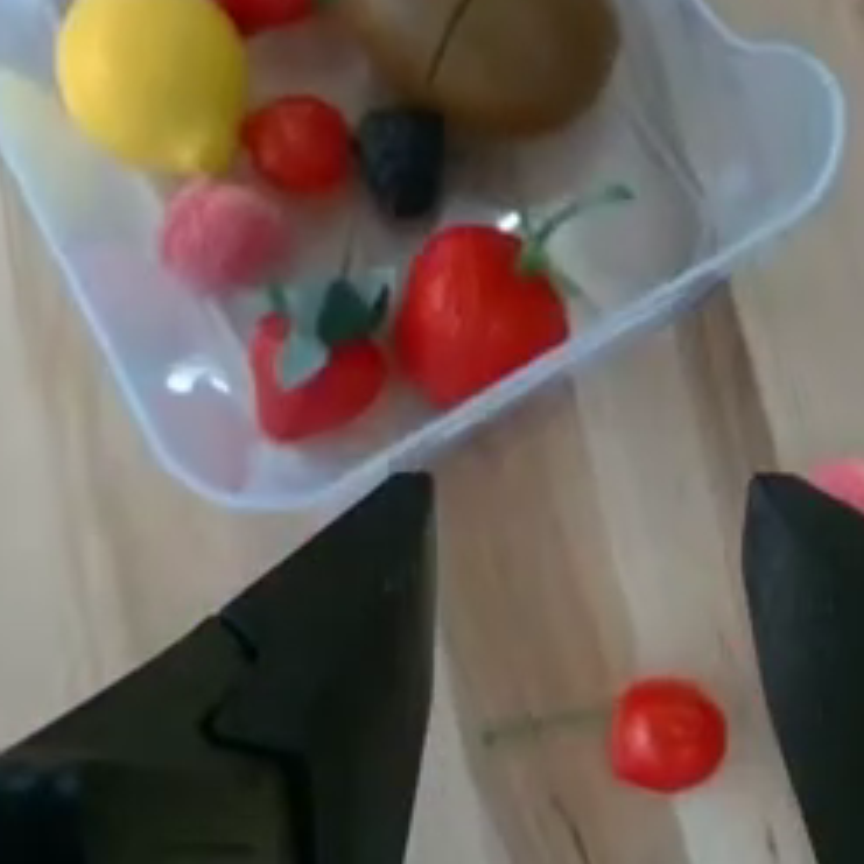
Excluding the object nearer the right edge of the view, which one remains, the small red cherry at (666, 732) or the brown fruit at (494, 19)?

The brown fruit.

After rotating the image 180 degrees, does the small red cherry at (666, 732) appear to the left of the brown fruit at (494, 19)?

Yes.

